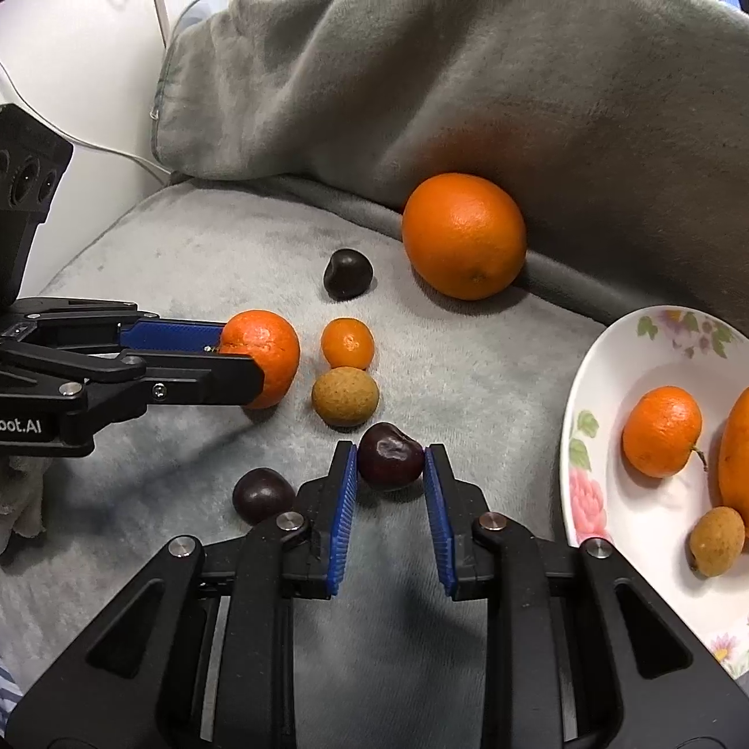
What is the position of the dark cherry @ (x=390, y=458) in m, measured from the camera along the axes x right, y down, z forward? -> (0.002, 0.033, 0.121)
